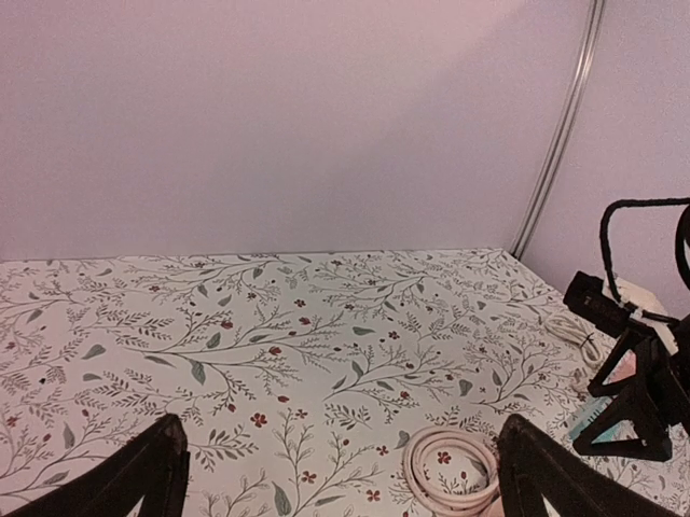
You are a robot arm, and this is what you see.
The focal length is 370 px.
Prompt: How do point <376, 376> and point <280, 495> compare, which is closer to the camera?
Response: Point <280, 495>, I think.

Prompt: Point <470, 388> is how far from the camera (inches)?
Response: I'd say 17.3 inches.

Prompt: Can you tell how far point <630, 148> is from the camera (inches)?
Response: About 24.4 inches from the camera.

